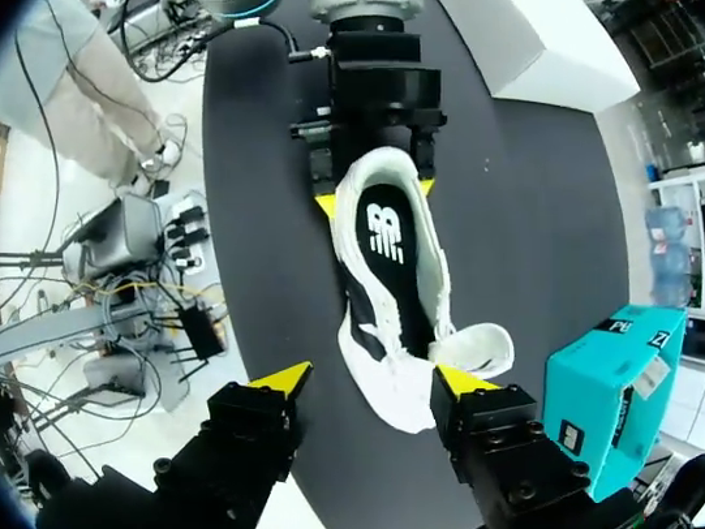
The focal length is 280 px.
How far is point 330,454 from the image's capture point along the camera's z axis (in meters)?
0.304

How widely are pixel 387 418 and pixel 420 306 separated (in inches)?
5.10

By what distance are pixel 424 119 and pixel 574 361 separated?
1.242 ft

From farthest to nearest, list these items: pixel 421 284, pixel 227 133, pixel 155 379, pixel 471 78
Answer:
1. pixel 155 379
2. pixel 471 78
3. pixel 227 133
4. pixel 421 284

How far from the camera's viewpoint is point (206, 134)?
287mm

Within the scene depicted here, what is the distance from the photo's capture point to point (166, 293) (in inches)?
33.68

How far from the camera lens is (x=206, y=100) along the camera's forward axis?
28.6 cm

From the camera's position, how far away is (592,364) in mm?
255

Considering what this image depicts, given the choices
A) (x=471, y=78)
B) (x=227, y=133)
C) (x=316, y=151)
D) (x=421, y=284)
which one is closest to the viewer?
(x=316, y=151)

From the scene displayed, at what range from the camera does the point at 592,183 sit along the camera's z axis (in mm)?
339

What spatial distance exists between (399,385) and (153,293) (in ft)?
3.233

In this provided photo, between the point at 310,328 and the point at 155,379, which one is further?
the point at 155,379

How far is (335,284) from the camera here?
0.992ft

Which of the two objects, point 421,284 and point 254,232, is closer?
point 421,284

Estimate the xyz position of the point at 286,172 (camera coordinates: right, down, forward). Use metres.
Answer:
(-0.077, -0.104, 0.296)

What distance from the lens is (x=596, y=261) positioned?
33.9 centimetres

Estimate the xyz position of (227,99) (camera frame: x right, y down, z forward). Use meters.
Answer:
(-0.168, -0.214, 0.288)

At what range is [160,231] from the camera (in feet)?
2.852

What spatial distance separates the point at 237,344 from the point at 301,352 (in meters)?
0.077

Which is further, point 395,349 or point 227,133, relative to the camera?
point 227,133

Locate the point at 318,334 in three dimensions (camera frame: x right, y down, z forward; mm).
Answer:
(-39, 78, 301)

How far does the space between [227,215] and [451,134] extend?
0.293 metres

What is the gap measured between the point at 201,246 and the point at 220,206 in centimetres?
70.8
